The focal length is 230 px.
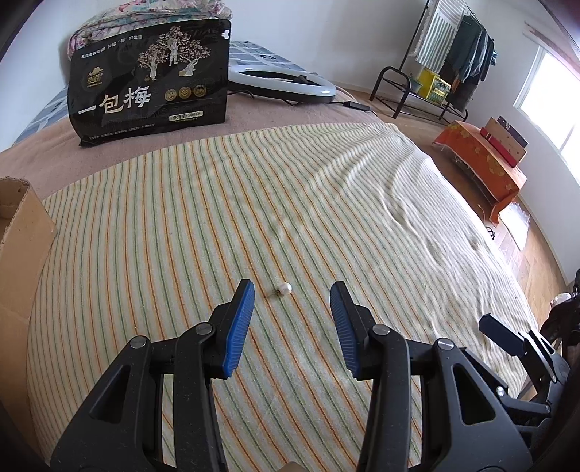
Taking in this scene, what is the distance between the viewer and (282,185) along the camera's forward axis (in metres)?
0.22

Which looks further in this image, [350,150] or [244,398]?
[350,150]

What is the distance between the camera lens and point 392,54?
1.44 m

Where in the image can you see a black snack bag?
[151, 83]

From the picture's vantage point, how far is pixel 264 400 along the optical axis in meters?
0.11

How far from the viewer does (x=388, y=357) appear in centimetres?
6.1

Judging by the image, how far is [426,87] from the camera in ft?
4.64

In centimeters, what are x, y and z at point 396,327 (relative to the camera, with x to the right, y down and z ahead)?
(8.7, 7.5, 15.9)

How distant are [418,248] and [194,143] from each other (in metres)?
0.28

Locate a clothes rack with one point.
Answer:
(443, 53)

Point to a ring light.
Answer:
(281, 83)

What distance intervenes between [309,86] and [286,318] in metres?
0.39

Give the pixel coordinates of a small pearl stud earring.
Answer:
(284,289)

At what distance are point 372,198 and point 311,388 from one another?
201 millimetres

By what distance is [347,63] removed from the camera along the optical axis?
4.795 ft

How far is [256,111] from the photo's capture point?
0.32 metres

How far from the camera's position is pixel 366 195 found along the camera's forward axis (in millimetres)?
241

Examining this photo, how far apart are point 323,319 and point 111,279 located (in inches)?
6.36

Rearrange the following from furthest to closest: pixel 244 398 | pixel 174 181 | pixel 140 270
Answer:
pixel 174 181
pixel 140 270
pixel 244 398

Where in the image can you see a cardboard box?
[18,232]

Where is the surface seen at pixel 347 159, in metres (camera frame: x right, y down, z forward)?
(0.074, -0.098, 0.273)

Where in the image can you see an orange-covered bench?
[483,163]

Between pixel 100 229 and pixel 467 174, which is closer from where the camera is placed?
pixel 100 229
